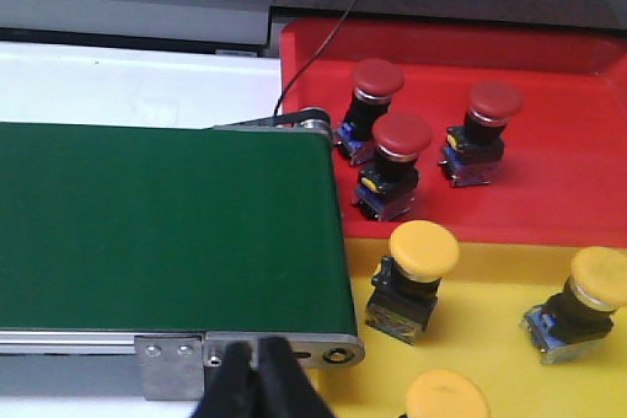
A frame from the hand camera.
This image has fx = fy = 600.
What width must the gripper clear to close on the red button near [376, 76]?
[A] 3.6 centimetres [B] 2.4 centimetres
A
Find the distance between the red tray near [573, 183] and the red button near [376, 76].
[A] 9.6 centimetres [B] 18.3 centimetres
B
